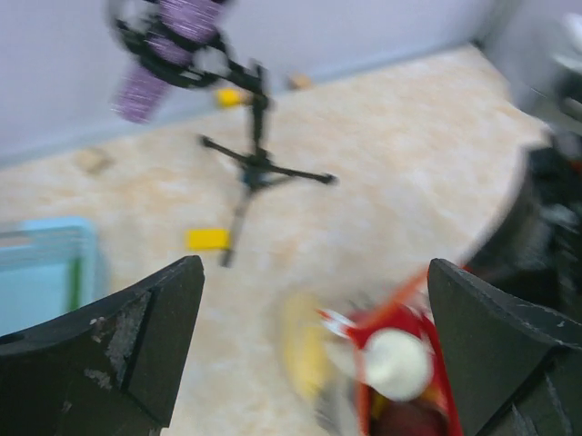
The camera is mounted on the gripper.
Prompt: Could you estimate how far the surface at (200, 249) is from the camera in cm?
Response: 49.2 centimeters.

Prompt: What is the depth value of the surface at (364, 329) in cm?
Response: 33.6 centimeters.

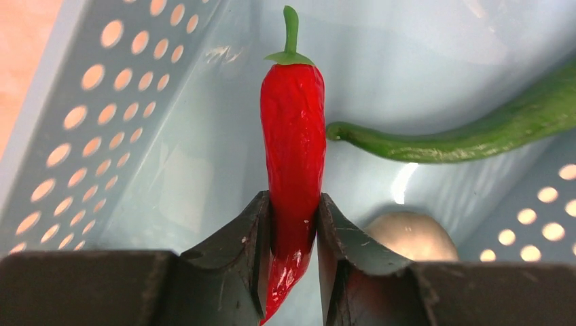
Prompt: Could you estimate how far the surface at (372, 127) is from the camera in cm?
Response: 16.4 centimeters.

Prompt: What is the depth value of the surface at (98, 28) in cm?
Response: 8.2 centimeters.

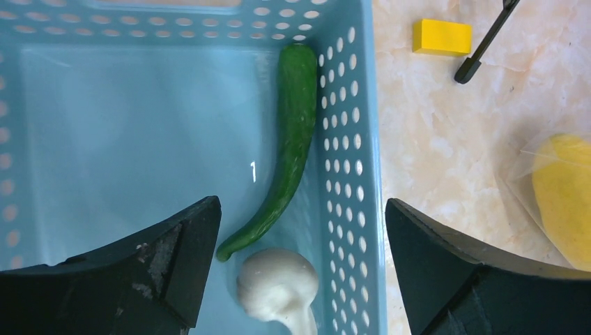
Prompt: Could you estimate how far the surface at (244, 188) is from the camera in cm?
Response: 22.4 centimeters.

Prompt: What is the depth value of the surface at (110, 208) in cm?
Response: 20.3 centimeters.

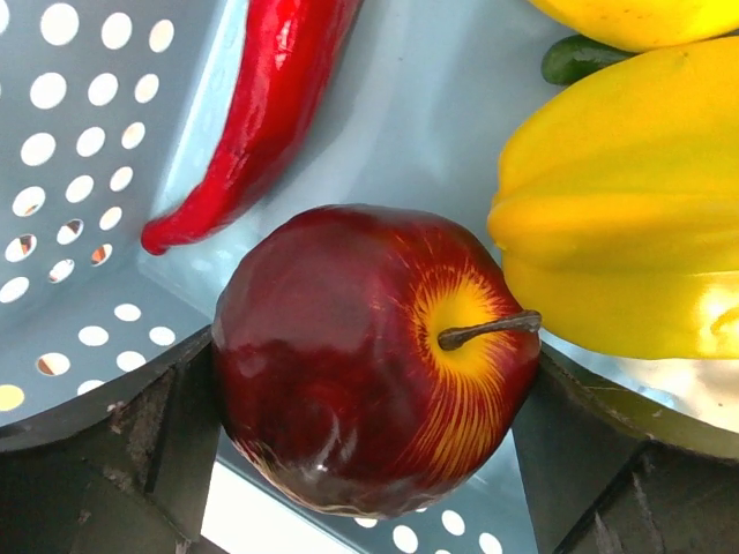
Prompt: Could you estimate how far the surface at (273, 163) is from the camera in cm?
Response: 13.7 centimeters.

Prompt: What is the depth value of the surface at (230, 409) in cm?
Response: 10.3 centimeters.

